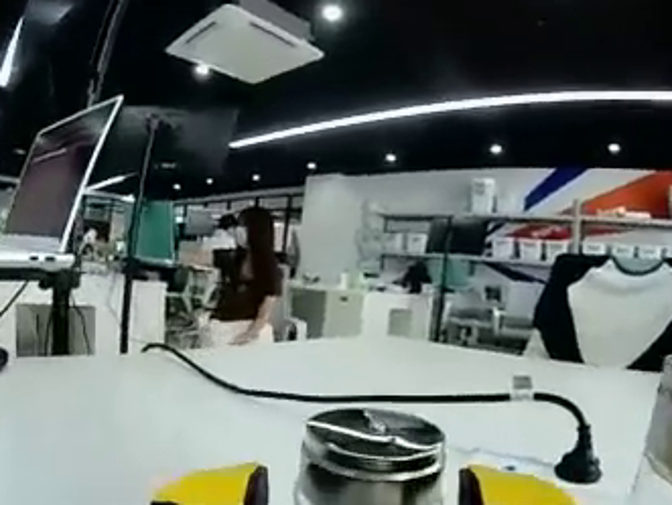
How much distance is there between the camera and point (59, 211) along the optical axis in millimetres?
514

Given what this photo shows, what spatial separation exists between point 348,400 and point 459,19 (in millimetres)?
3386

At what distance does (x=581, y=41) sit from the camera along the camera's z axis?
2.778m

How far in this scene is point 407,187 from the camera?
18.608 feet

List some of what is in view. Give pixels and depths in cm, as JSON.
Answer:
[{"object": "white worktop", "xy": [23, 461], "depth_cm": 19.1}]

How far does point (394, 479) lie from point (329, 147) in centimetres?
572.7

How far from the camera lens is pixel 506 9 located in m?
2.678

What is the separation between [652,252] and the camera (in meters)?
3.629

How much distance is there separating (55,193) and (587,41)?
12.067 feet

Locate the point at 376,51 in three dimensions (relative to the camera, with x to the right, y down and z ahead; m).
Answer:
(0.347, -1.842, 3.616)

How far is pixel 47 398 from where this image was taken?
303mm

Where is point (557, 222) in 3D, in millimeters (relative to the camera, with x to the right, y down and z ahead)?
(2509, -375, 4436)

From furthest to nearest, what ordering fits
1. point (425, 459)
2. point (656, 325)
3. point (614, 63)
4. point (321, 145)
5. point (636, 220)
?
1. point (321, 145)
2. point (636, 220)
3. point (614, 63)
4. point (656, 325)
5. point (425, 459)

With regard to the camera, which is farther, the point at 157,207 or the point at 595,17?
the point at 595,17

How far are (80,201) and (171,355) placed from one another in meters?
0.244

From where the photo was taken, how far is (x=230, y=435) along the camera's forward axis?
0.308 m

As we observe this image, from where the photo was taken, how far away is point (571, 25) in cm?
262.1

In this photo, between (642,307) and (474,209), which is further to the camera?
(474,209)
